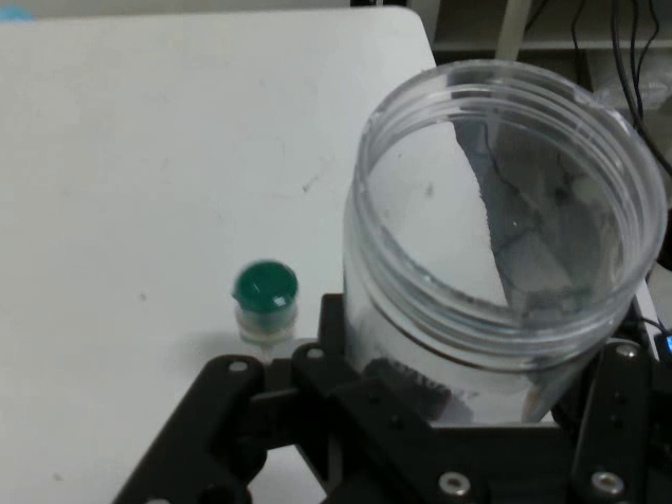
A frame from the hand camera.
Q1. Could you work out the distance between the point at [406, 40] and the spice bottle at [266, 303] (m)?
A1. 0.424 metres

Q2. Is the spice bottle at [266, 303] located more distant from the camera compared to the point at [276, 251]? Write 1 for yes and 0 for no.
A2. 0

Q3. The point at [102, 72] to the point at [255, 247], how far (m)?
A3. 0.273 metres

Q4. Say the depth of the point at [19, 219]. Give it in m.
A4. 0.523 metres

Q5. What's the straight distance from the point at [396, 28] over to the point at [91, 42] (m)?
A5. 0.320 metres

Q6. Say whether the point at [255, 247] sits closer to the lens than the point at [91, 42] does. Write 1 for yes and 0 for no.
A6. 1

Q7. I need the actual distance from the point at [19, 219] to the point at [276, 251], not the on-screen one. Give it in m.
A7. 0.211 metres

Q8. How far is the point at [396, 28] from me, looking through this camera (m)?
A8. 0.694 metres

